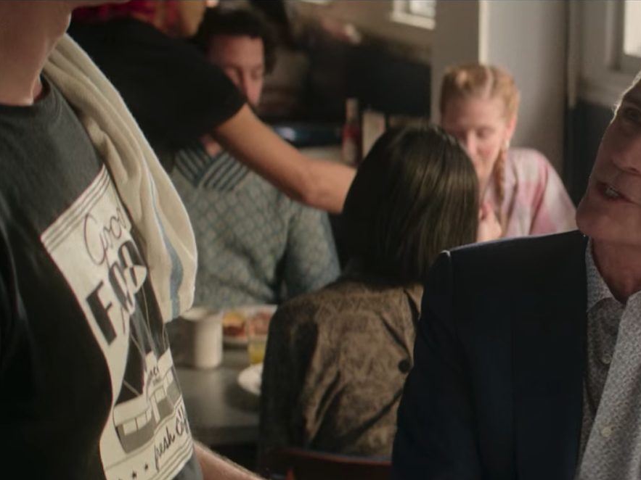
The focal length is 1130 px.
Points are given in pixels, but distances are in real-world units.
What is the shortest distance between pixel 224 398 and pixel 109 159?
1.54 meters

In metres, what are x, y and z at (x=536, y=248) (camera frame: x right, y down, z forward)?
(0.29, 0.01, 1.52)

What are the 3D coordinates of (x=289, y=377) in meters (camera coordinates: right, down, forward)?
(-0.06, 0.27, 2.21)

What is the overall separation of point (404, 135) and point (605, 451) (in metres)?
0.97

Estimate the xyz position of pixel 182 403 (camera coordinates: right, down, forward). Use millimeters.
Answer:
(-128, 152, 1047)

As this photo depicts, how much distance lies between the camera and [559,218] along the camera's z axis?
10.8ft

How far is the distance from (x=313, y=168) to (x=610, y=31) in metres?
1.49

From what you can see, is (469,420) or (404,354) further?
(404,354)

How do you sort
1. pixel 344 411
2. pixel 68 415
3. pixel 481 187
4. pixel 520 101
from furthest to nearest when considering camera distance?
pixel 520 101, pixel 481 187, pixel 344 411, pixel 68 415

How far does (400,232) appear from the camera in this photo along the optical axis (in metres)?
2.23

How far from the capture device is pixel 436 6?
4.08 m

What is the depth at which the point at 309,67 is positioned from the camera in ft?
14.8

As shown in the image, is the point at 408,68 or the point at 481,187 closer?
the point at 481,187

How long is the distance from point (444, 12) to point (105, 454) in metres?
3.35

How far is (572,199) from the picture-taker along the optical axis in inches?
153

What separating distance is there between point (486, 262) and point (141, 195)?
636mm

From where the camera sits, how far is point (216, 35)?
3.73m

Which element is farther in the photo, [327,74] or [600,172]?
[327,74]

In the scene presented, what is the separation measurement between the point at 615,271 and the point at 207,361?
4.45 ft

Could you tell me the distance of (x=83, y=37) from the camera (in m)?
2.42

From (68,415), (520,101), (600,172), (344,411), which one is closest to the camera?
(68,415)

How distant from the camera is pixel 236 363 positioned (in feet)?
8.84

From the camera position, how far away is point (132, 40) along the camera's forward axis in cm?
252
